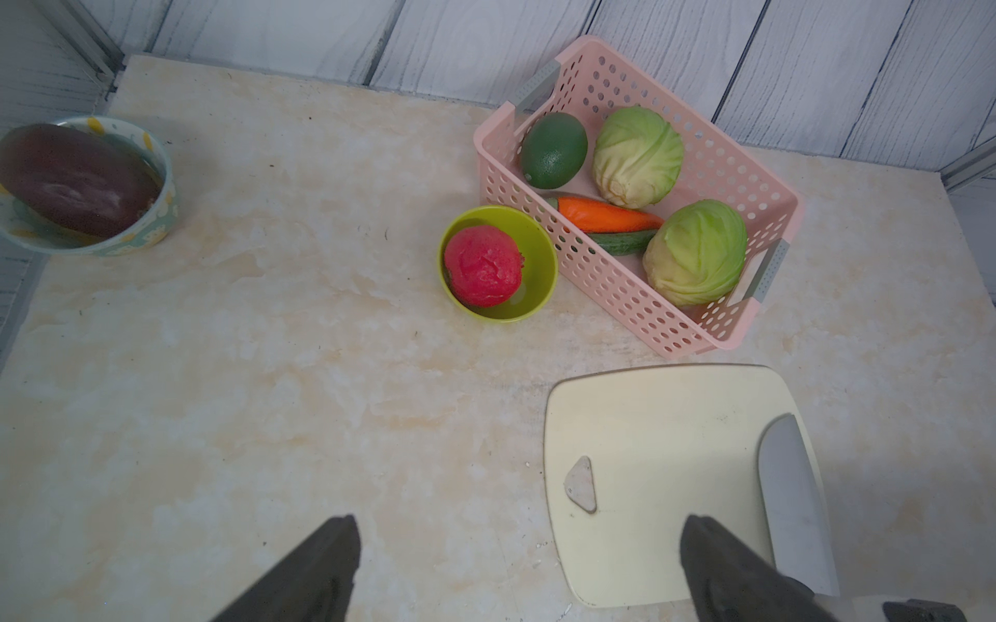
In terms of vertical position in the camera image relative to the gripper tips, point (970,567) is further down.
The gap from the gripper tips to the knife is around 15.6 inches.
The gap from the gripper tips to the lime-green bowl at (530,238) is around 10.8 inches.
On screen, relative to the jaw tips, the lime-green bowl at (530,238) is higher.
